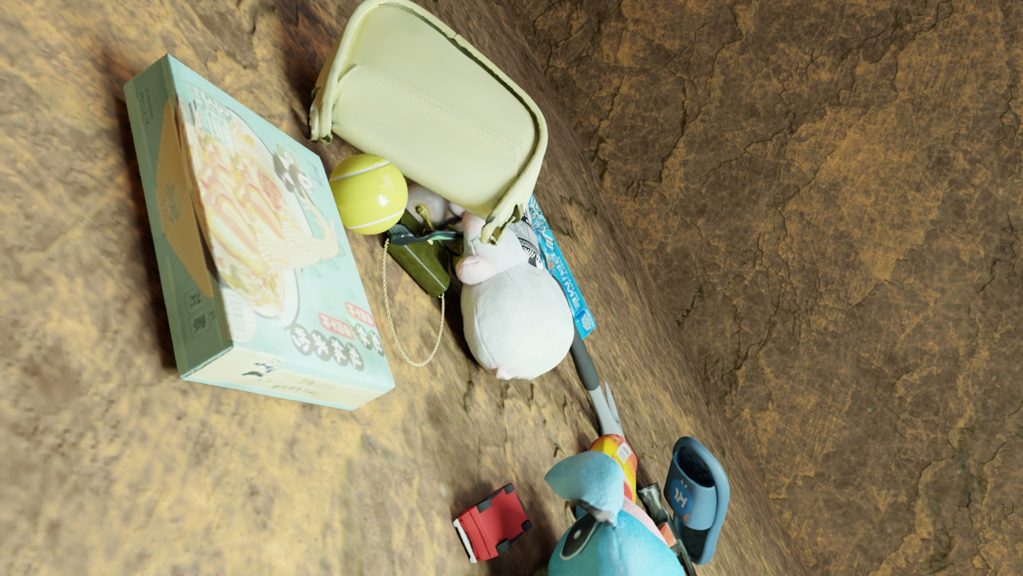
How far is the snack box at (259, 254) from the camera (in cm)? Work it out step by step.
Endpoints: (176, 59), (293, 400)
Physical size ≈ 21.9 cm
Size in the image = √((293 − 176)² + (400 − 59)²) = 361 px
Focal length ≈ 730 px
Depth = focal length × physical size ÷ size in the image = 730 × 21.9 ÷ 361 = 44.3 cm
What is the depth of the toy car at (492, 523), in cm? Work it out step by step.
Endpoints: (461, 540), (524, 509)
Physical size ≈ 5.4 cm
Size in the image = √((524 − 461)² + (540 − 509)²) = 70 px
Depth = focal length × physical size ÷ size in the image = 730 × 5.4 ÷ 70 = 56.3 cm
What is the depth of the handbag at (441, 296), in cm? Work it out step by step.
Endpoints: (390, 237), (404, 361)
Physical size ≈ 10.9 cm
Size in the image = √((404 − 390)² + (361 − 237)²) = 125 px
Depth = focal length × physical size ÷ size in the image = 730 × 10.9 ÷ 125 = 63.7 cm
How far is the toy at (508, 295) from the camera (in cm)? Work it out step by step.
Endpoints: (479, 217), (501, 380)
Physical size ≈ 16.3 cm
Size in the image = √((501 − 479)² + (380 − 217)²) = 164 px
Depth = focal length × physical size ÷ size in the image = 730 × 16.3 ÷ 164 = 72.6 cm
